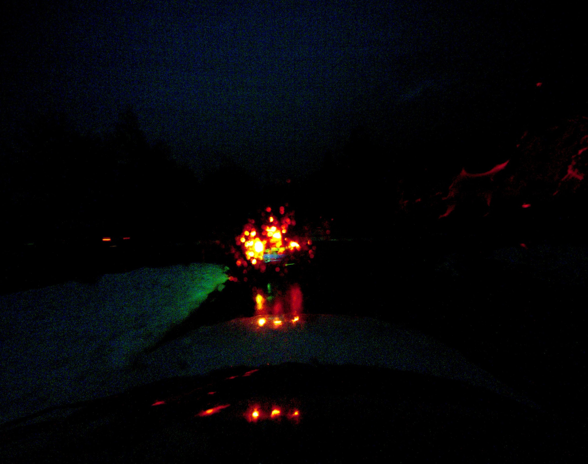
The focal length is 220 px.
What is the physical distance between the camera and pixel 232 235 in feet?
150

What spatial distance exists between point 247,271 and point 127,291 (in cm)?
373

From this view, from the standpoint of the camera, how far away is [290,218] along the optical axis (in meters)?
7.80

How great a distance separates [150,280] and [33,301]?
2.04 metres

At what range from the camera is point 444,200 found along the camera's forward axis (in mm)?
37918

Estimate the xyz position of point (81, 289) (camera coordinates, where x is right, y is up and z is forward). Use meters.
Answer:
(-5.03, -1.35, 5.11)

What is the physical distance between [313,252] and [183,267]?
7484 millimetres

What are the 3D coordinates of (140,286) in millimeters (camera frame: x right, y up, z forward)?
(-3835, -1328, 5344)

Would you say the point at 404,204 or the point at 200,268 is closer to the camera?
the point at 200,268

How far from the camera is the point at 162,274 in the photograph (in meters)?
6.77

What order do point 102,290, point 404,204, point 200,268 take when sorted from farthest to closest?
point 404,204
point 200,268
point 102,290

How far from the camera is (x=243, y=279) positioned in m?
7.11

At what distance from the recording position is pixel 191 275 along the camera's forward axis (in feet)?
22.5

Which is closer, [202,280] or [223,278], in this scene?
[202,280]

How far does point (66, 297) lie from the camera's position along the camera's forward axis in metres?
4.49

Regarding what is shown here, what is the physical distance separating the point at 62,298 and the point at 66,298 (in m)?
0.05

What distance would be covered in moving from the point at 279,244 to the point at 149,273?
4.17 metres

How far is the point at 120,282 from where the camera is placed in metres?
5.69

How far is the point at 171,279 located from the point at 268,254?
10.0ft

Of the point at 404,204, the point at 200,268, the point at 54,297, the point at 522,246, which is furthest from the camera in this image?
the point at 404,204

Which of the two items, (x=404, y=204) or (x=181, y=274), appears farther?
(x=404, y=204)

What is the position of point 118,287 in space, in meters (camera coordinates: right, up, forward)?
(-4.22, -1.32, 5.18)

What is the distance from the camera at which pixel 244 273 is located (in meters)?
7.69
